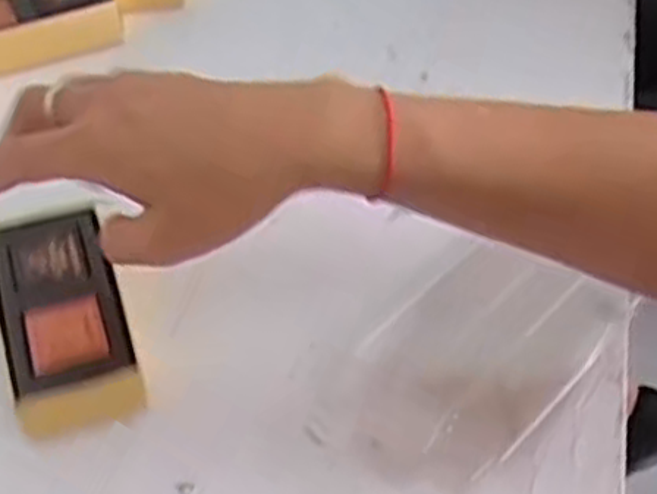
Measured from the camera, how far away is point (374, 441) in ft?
1.391

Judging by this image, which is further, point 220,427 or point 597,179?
point 220,427

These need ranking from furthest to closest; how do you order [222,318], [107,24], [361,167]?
[107,24], [222,318], [361,167]

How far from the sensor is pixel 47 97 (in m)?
0.388

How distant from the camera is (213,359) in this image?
45.1cm

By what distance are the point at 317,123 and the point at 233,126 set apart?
1.27 inches

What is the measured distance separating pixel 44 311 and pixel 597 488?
10.22 inches

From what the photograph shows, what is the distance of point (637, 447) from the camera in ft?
3.634

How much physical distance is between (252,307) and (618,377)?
0.180 meters

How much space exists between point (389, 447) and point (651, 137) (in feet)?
0.570

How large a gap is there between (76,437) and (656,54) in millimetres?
961

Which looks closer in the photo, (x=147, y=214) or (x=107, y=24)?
(x=147, y=214)

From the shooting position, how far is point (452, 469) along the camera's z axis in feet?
1.358

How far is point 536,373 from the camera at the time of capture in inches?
18.98

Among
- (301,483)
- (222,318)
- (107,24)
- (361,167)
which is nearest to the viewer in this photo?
(361,167)

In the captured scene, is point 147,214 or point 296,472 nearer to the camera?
point 147,214

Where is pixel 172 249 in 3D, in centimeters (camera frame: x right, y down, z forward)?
(-6.1, 0.1, 37.1)

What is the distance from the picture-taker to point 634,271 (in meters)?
0.380

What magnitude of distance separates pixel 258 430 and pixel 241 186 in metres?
0.127

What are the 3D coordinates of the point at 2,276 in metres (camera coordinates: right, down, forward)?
(-0.156, 0.014, 0.451)

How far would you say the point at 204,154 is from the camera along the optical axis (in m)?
0.358

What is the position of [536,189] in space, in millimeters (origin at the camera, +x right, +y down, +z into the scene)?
(78, -22, 358)

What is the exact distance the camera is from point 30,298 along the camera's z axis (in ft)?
1.443
